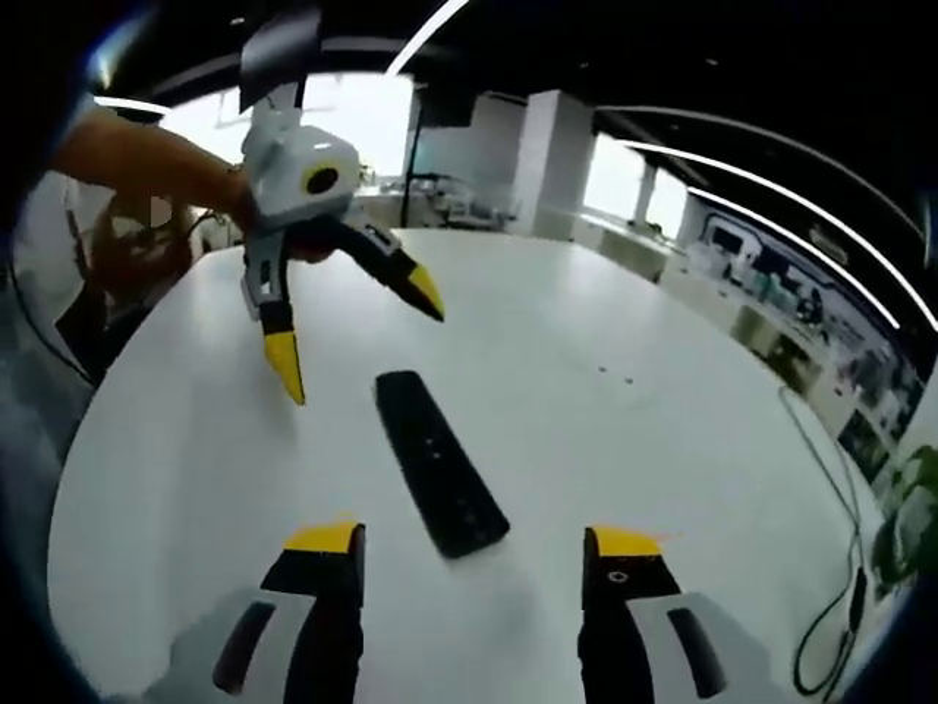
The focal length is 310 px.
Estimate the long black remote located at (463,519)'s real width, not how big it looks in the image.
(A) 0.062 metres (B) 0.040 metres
B
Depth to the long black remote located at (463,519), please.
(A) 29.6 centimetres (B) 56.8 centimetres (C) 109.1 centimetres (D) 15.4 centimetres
D
